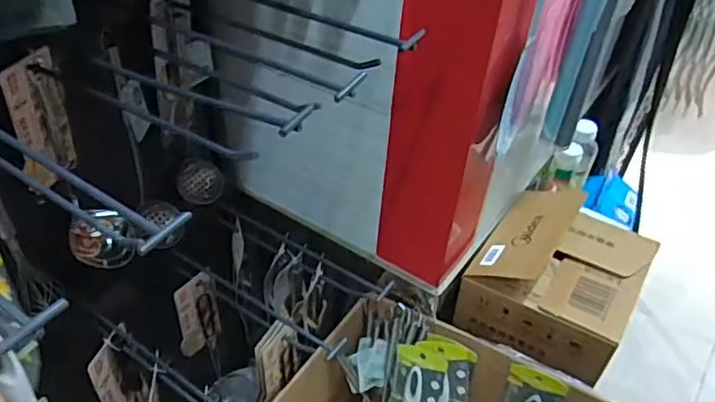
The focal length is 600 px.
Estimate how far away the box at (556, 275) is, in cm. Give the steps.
Opposite edges: (583, 191), (514, 349)
Real span ≈ 25.4 cm
Apparent span = √((583 - 514)² + (349 - 191)²) = 172 px
Distance from the camera = focal length × real span / apparent span = 600 × 25.4 / 172 = 88.6 cm
